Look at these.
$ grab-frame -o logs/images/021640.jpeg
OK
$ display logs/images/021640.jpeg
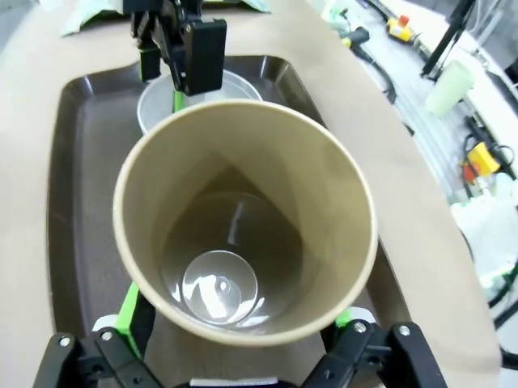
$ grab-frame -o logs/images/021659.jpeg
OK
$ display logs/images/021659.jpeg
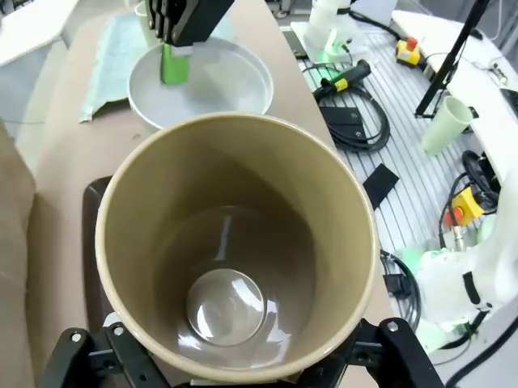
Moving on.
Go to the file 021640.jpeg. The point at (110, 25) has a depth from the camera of 38.8cm.
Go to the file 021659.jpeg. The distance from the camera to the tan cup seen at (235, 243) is 16.2cm.
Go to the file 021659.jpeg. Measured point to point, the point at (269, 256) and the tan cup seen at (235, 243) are 2.0cm apart.
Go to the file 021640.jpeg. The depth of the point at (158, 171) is 10.7cm.
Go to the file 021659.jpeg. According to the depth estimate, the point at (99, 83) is 55.1cm from the camera.
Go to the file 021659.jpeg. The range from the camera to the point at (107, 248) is 7.7cm.
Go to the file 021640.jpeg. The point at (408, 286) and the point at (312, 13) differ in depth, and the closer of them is the point at (408, 286).
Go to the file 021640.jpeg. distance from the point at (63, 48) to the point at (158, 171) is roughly 42.3cm
